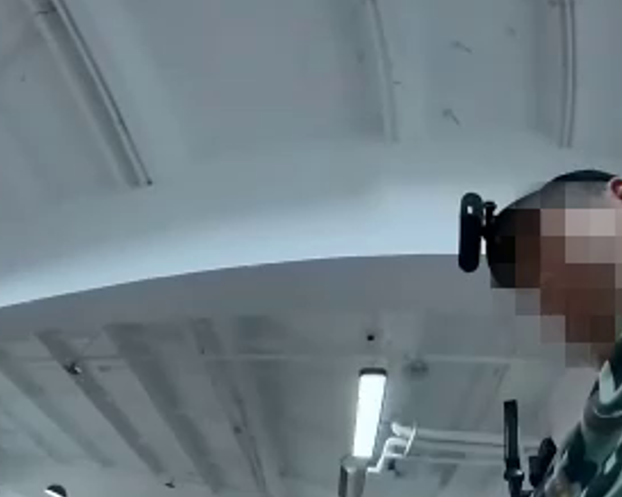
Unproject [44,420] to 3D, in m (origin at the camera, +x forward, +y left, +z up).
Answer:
(4.683, 5.018, -3.095)

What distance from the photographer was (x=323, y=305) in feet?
4.100

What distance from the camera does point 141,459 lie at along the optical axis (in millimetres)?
4973

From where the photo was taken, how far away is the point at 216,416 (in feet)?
13.592

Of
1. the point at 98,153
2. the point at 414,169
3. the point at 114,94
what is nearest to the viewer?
the point at 414,169

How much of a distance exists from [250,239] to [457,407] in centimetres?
282.2

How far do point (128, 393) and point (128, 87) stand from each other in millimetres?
3974

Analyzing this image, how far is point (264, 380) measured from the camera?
11.287 ft

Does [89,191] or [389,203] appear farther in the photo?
[89,191]

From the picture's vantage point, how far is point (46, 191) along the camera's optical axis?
8.389ft

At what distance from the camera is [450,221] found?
1.303 m

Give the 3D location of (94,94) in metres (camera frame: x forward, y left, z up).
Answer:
(2.016, 1.239, 1.104)

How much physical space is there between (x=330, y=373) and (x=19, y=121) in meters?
3.495

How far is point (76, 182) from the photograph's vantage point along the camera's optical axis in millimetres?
2521

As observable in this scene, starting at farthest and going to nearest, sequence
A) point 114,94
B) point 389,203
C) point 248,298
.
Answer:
point 114,94
point 389,203
point 248,298

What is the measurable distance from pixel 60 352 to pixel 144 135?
3.460 meters

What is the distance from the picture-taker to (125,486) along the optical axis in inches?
210.16

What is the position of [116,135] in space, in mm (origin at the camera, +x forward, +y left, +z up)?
(2149, 1175, 838)

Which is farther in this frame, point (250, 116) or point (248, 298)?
point (250, 116)

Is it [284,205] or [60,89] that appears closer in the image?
[284,205]

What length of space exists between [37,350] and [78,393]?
1088mm

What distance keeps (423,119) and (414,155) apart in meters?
0.265

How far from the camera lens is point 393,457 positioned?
2.719m
